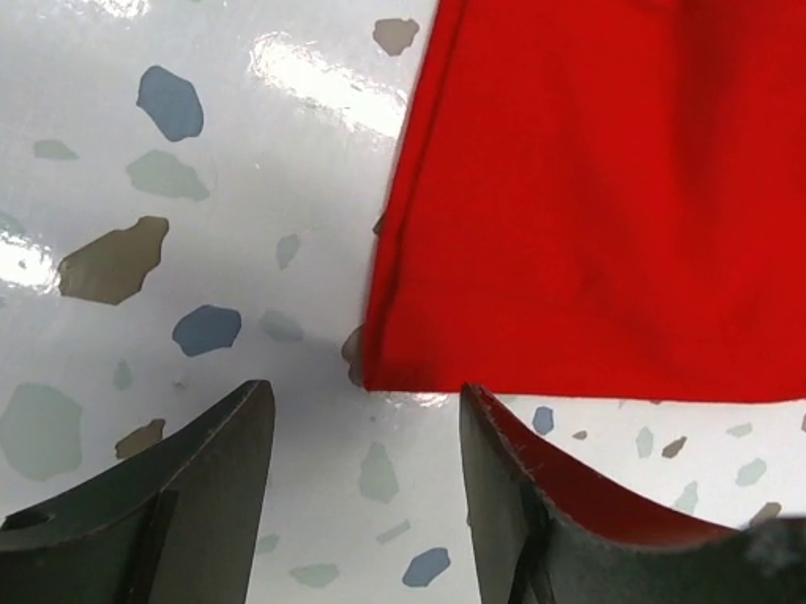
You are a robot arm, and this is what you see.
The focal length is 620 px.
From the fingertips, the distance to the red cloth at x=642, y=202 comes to 0.098 m.
